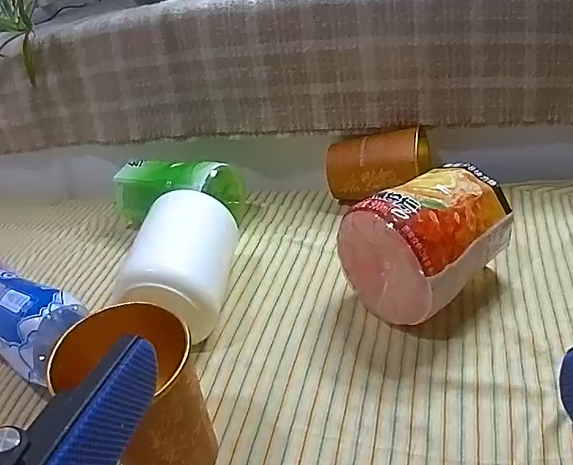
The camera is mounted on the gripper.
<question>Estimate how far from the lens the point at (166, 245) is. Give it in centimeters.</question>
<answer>Its depth is about 30.6 centimeters.</answer>
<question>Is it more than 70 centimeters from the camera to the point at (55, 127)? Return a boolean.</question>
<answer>false</answer>
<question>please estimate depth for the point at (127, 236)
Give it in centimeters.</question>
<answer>Around 45.2 centimeters.</answer>
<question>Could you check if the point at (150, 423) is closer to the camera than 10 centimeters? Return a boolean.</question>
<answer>false</answer>
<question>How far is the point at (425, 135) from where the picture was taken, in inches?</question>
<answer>The depth is 16.3 inches.</answer>
